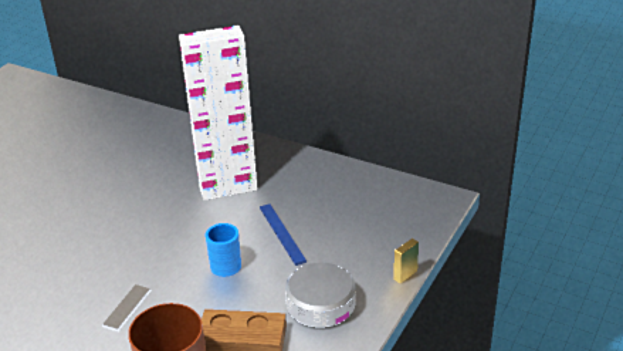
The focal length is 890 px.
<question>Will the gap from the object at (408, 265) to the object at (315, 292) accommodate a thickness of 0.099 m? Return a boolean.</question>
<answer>False</answer>
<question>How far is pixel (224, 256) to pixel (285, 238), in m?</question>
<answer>0.105</answer>
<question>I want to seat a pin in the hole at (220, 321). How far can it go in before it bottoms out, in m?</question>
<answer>0.005</answer>
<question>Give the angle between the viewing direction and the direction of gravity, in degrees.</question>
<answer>54</answer>
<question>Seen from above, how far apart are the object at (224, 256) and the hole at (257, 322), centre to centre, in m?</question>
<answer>0.133</answer>
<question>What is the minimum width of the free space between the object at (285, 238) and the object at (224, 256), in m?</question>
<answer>0.062</answer>
